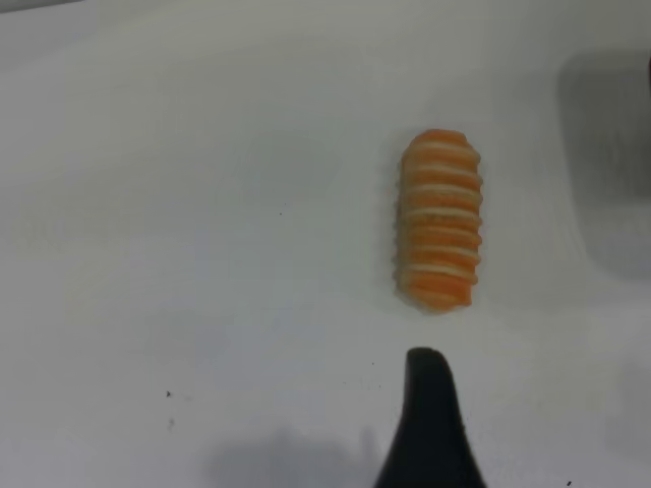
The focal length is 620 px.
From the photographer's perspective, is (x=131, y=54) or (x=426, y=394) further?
(x=131, y=54)

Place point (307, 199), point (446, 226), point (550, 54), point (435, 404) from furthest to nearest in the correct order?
point (550, 54), point (307, 199), point (446, 226), point (435, 404)

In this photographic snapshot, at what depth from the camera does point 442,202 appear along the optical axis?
47.4cm

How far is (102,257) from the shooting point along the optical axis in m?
0.493

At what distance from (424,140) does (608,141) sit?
16.6cm

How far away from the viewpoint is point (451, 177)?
1.585 ft

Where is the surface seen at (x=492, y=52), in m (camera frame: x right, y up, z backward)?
(0.143, 0.178, -0.561)

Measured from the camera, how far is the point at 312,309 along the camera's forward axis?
0.485 meters

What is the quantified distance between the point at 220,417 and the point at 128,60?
0.318m

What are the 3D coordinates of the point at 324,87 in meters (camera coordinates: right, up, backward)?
(-0.007, 0.143, -0.546)

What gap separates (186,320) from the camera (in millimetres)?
479

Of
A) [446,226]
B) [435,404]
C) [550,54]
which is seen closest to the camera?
[435,404]

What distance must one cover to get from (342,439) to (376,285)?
0.394 ft

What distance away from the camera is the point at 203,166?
520mm

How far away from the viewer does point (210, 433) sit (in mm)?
454

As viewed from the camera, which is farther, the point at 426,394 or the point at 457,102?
the point at 457,102

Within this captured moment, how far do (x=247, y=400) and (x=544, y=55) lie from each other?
0.394 meters

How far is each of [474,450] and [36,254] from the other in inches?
14.39

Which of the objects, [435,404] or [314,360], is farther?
[314,360]

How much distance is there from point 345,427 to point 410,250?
13.9 centimetres

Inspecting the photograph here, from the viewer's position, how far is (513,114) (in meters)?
0.543

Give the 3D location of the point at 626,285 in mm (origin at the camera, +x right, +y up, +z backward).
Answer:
(232, -27, -497)

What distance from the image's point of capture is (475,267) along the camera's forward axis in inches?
18.61
